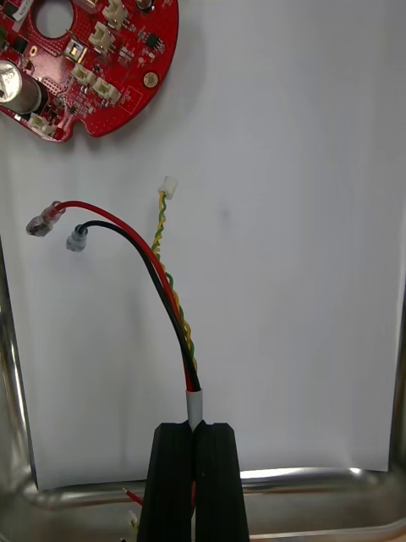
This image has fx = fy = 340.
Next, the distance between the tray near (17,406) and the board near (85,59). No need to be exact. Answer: I'd say 18 centimetres.
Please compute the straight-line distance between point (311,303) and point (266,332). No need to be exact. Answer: Roughly 3 centimetres in a straight line.
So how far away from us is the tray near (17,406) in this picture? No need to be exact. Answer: Around 18 centimetres.
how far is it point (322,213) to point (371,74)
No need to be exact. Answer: Close to 7 centimetres.
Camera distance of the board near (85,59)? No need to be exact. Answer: I'd say 14 centimetres.
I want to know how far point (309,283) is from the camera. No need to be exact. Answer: The depth is 18 centimetres.
